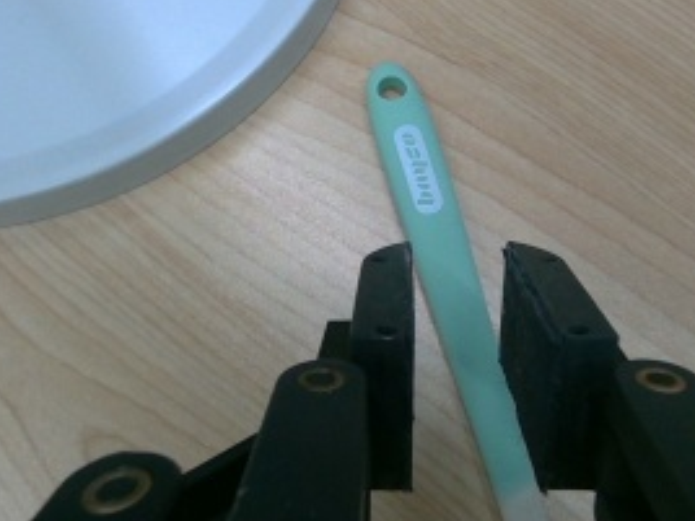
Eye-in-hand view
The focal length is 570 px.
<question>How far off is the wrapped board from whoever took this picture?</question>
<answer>I can't see the wrapped board here.</answer>
<question>At which pixel can you see the mint-green handle, and how far away, in inches?</question>
<answer>x=447, y=265, 5.2 inches</answer>
